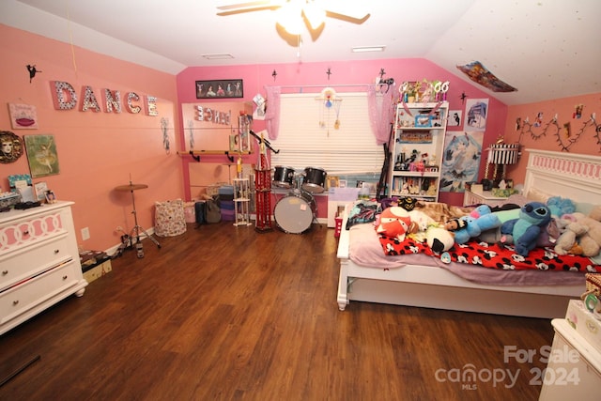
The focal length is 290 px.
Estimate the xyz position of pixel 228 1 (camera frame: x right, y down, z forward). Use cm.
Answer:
(-57, -157, 229)

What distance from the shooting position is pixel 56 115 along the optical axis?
279 cm

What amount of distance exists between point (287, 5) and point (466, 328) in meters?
2.58

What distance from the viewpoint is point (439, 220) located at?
2816mm

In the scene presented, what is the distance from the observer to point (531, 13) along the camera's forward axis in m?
1.96

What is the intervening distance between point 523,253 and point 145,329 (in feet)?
9.51

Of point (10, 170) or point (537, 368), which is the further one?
point (10, 170)

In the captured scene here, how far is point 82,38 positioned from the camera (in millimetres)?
2896

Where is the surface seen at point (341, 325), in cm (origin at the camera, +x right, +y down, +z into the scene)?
(32, 97, 225)

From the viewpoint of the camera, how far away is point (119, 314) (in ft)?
7.73

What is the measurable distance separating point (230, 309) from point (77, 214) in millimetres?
2011

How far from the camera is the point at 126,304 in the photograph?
8.14 ft

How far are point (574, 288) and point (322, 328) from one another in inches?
72.8

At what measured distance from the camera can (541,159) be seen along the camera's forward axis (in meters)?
3.09

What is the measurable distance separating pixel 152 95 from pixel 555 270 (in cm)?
480

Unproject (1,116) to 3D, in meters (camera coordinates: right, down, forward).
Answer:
(-2.44, -0.68, 2.36)

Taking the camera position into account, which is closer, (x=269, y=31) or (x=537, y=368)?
(x=537, y=368)

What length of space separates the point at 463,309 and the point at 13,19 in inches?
173

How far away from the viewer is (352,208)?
3324mm

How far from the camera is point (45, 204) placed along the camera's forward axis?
248 cm

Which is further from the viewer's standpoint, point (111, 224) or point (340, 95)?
point (340, 95)

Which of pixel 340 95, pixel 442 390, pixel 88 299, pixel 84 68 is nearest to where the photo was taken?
pixel 442 390

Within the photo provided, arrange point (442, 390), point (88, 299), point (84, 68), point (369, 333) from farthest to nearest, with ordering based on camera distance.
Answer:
1. point (84, 68)
2. point (88, 299)
3. point (369, 333)
4. point (442, 390)
